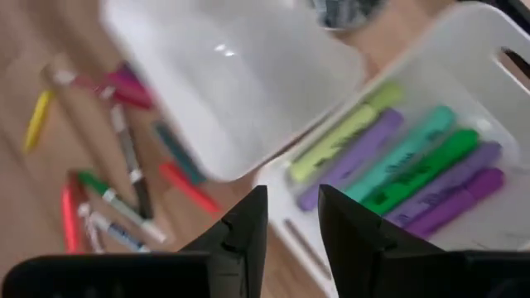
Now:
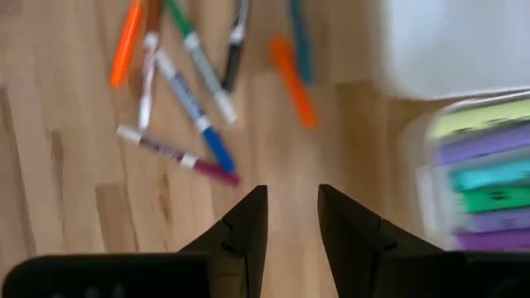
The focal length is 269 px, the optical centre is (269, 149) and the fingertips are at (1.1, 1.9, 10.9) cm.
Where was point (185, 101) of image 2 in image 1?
[124, 241]
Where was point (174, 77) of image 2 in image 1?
[109, 227]
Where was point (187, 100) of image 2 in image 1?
[125, 240]
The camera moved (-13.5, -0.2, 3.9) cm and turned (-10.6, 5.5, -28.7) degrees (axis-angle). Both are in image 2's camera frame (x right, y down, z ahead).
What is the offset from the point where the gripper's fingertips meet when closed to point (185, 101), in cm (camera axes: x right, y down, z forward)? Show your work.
Same point in image 1: (124, 241)
Lens distortion: small
With the camera's turn undone = (124, 241) rotated by (10.6, -5.5, 28.7) degrees = (77, 105)
Disparity in x = 77 − 185 = -108 px
Pixels from centre = 77 − 269 = -192 px
Depth = (focal length × move right − pixels from centre × move ahead) / disparity = (269 × (-13.5) − (-192) × 3.9) / (-108) = (-3631.5 − (-748.8)) / (-108) = -2882.7 / (-108) = 26.7 cm
Right of the camera = (x − centre x) × depth / focal length = (185 − 269) × 26.7 / 269 = -8.3 cm
Down from the camera = (y − centre y) × depth / focal length = (101 − 149) × 26.7 / 269 = -4.8 cm
Offset = (right, down, depth) − fingertips = (-8.3, -4.8, 26.7) − (1.1, 1.9, 10.9) = (-9.4, -6.7, 15.8) cm
Would closing now pinch that exact spot? no
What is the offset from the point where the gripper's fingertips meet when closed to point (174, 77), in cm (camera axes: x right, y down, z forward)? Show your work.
Same point in image 1: (109, 227)
Lens distortion: small
With the camera's turn undone = (109, 227) rotated by (10.6, -5.5, 28.7) degrees = (67, 84)
Disparity in x = 67 − 174 = -107 px
Pixels from centre = 67 − 269 = -202 px
Depth = (focal length × move right − pixels from centre × move ahead) / disparity = (269 × (-13.5) − (-202) × 3.9) / (-107) = (-3631.5 − (-787.8)) / (-107) = -2843.7 / (-107) = 26.6 cm
Right of the camera ≈ -9.5 cm
Down from the camera ≈ -7.2 cm
Offset = (right, down, depth) − fingertips = (-9.5, -7.2, 26.6) − (1.1, 1.9, 10.9) = (-10.6, -9.1, 15.7) cm
Would closing now pinch that exact spot? no
